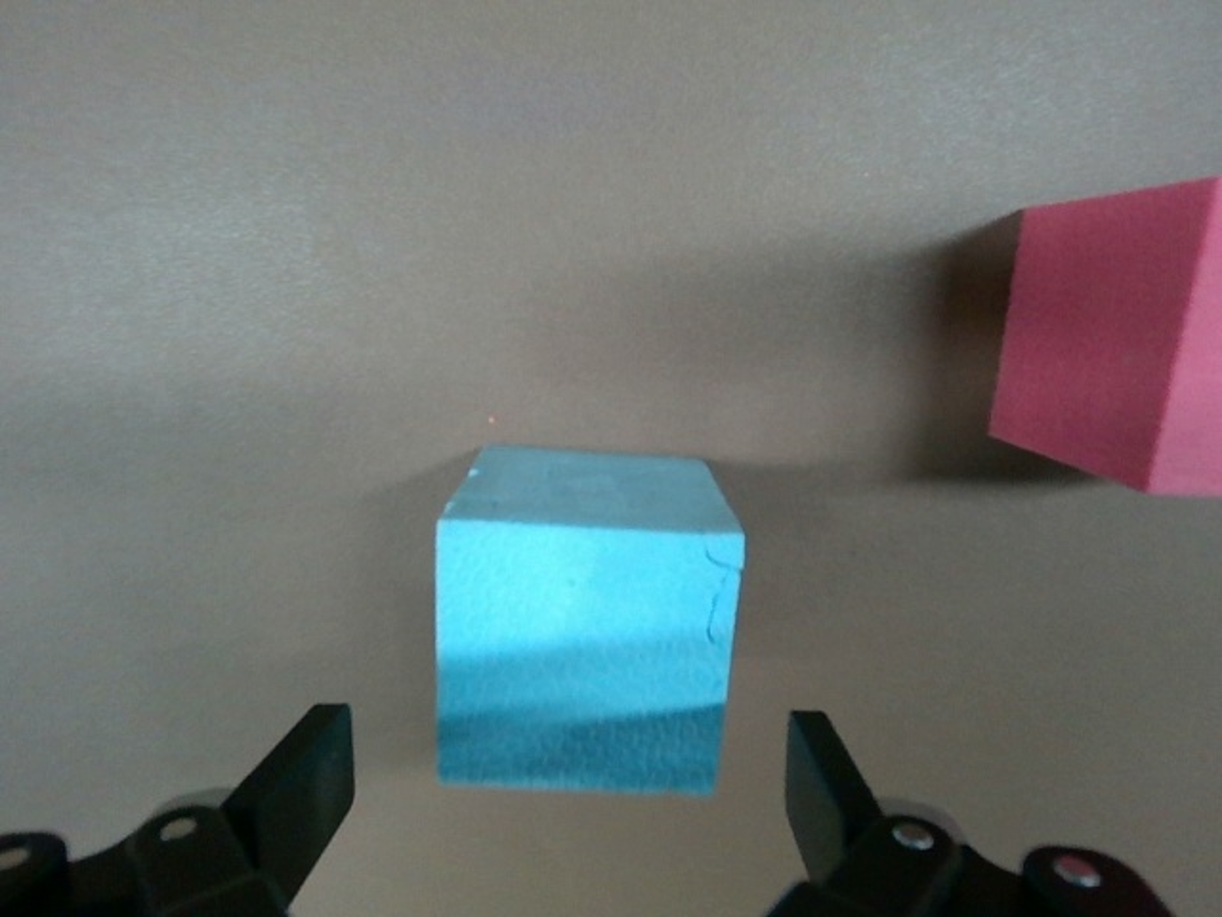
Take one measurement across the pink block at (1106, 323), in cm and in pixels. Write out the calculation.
Physical size ≈ 6.1 cm
Edge pixels: (1106, 197), (1106, 476)
Size in the image = 476 − 197 = 279 px
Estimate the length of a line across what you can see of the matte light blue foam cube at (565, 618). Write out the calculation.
Physical size ≈ 5.8 cm
Edge pixels: (438, 614), (734, 625)
Size in the image = √((734 − 438)² + (625 − 614)²) = 296 px
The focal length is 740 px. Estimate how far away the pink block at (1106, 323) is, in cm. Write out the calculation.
Depth = focal length × physical size ÷ size in the image = 740 × 6.1 ÷ 279 = 16.2 cm
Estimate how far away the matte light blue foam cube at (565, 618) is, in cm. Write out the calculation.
Depth = focal length × physical size ÷ size in the image = 740 × 5.8 ÷ 296 = 14.5 cm
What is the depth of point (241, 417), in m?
0.195
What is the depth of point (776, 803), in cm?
23.0
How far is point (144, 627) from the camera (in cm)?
20.9
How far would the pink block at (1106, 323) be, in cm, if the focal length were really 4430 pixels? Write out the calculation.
Depth = focal length × physical size ÷ size in the image = 4430 × 6.1 ÷ 279 = 96.9 cm
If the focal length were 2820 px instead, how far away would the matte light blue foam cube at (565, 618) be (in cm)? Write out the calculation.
Depth = focal length × physical size ÷ size in the image = 2820 × 5.8 ÷ 296 = 55.3 cm
